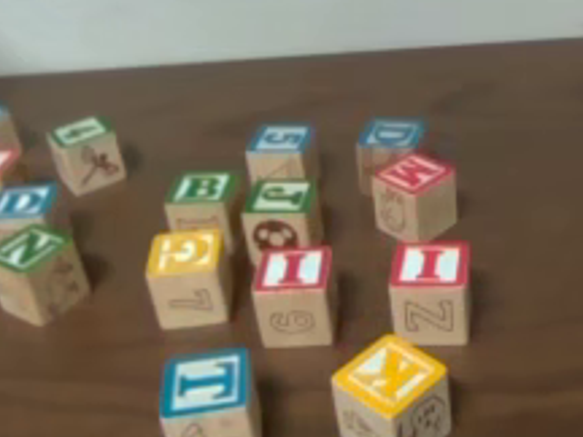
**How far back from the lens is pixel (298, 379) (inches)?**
14.0 inches

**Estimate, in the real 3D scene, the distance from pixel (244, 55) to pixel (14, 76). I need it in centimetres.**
16.8 centimetres

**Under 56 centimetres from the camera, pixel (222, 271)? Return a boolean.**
true

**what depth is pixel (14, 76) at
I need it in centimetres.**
66.3 centimetres

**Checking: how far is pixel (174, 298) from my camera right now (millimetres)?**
385 millimetres

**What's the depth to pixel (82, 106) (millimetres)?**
606 millimetres

